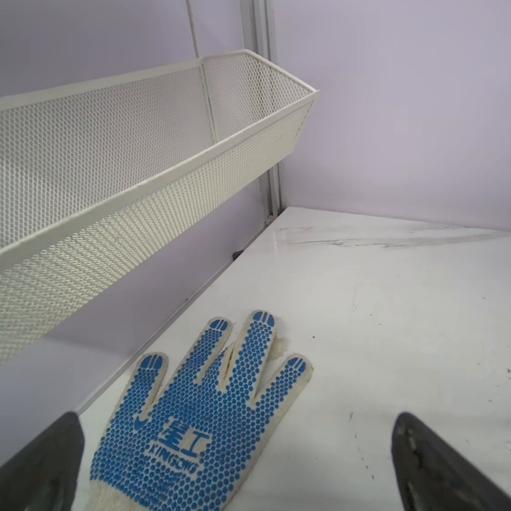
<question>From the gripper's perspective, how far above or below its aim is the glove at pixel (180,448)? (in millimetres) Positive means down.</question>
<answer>132</answer>
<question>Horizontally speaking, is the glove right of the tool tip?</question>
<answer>no</answer>
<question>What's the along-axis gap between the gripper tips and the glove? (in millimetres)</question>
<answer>83</answer>
